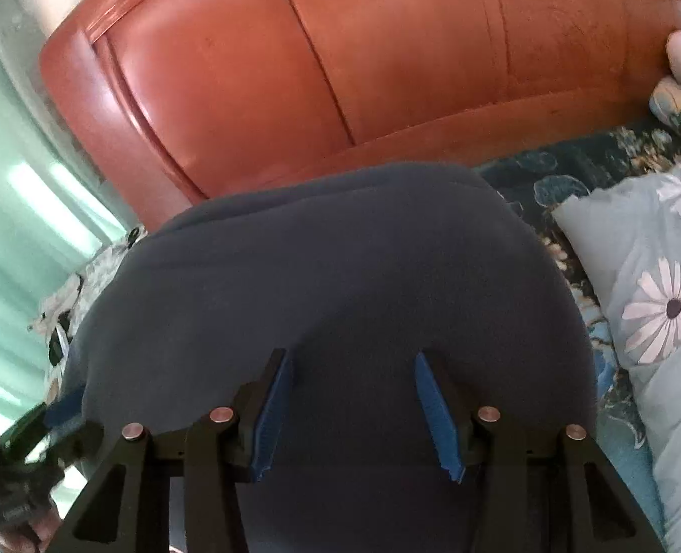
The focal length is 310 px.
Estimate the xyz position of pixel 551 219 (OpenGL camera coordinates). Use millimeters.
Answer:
(340, 93, -405)

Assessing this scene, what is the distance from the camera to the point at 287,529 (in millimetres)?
81

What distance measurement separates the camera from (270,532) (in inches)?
3.21

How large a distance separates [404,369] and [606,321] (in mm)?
388

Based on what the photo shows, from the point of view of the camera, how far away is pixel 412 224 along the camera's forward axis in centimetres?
13.9

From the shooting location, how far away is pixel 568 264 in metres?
0.360

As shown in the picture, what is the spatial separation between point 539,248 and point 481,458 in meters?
0.100

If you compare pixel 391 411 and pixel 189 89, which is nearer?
pixel 391 411

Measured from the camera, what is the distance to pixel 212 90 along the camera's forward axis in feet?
1.155

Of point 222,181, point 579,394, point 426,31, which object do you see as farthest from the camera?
point 222,181

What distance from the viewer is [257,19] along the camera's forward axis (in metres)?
0.290

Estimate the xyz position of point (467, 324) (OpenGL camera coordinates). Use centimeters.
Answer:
(4.8, -1.8, -10.9)

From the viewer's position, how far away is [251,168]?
1.513ft

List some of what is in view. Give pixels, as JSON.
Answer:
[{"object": "bed", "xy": [624, 439]}]

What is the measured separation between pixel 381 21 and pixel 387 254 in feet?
1.254

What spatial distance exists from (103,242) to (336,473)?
36.43 inches

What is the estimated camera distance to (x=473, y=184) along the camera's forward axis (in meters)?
0.150

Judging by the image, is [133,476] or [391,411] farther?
[391,411]
